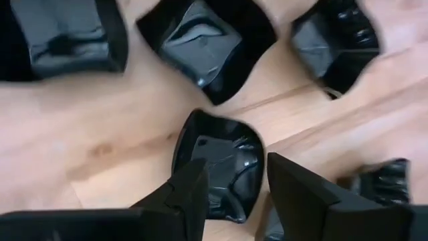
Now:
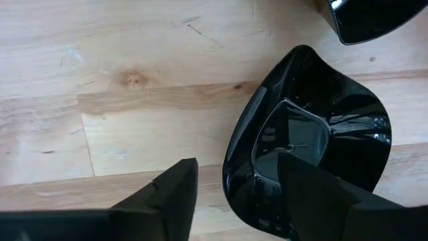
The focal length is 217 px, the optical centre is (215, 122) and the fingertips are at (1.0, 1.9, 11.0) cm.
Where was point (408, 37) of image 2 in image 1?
[261, 79]
